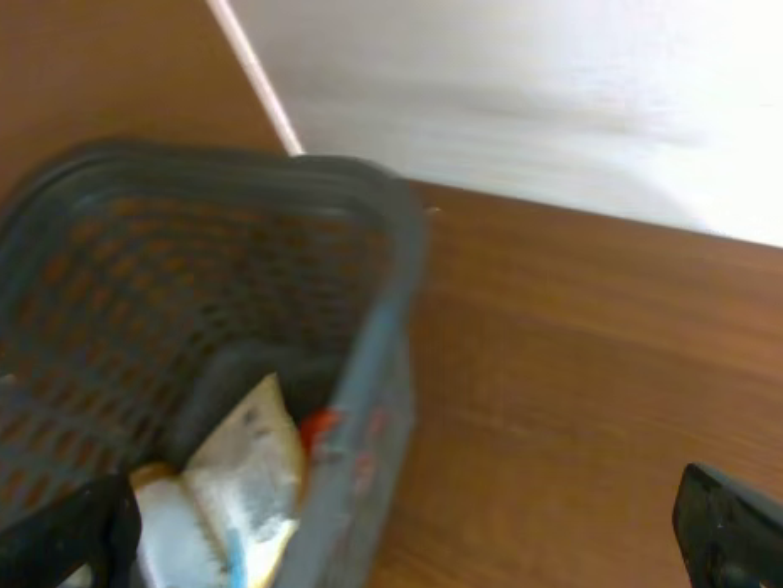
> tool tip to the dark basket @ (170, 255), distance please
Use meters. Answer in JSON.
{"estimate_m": 0.430}
